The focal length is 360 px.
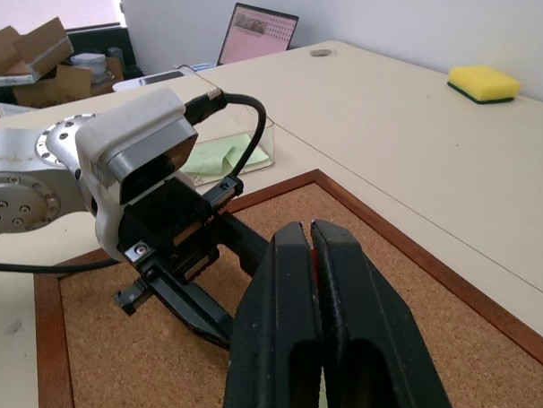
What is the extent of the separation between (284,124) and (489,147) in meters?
0.279

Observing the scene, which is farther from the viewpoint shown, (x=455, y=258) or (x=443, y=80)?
(x=443, y=80)

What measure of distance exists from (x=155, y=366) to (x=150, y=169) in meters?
0.141

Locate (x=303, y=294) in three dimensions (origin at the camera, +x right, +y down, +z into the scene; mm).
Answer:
(6, 17, 66)

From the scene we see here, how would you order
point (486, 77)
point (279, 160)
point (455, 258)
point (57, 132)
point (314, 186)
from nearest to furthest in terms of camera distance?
point (57, 132) → point (455, 258) → point (314, 186) → point (279, 160) → point (486, 77)

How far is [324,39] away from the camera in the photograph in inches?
36.62

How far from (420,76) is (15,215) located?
689 millimetres

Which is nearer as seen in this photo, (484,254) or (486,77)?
(484,254)

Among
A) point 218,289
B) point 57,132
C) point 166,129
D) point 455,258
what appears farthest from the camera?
point 455,258

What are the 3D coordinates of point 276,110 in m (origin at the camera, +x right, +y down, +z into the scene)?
(0.008, -0.151, 0.565)

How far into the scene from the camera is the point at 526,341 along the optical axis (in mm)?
227

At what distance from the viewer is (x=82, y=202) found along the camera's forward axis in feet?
0.772

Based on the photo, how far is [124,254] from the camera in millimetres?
178

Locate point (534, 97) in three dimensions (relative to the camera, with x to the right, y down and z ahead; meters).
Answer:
(0.445, -0.181, 0.584)

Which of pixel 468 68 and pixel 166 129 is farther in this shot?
pixel 468 68

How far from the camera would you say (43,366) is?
0.226 m

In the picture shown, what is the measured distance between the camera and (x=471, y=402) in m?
0.201

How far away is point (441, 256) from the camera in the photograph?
308 mm

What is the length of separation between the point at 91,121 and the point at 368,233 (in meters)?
0.245

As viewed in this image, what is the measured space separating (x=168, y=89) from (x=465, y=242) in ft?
0.958

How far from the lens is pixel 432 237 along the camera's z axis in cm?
32.8

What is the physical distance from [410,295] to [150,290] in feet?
0.608

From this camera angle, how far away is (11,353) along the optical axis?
24.6cm
